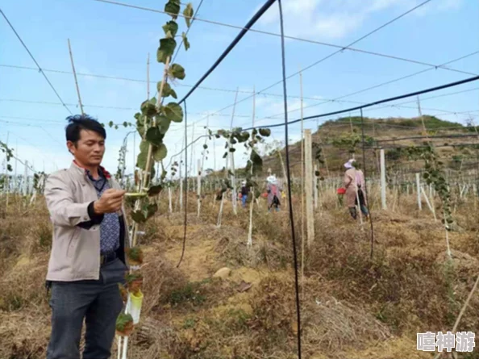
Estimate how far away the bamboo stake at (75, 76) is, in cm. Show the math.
Opposite edges: (67, 39), (83, 114)
Real size ≈ 34.4 cm
Apparent size = sqrt((83 - 67)^2 + (114 - 39)^2) = 77 px
Focal length ≈ 350 px
Depth = focal length * real size / apparent size = 350 * 34.4 / 77 = 156.4 cm
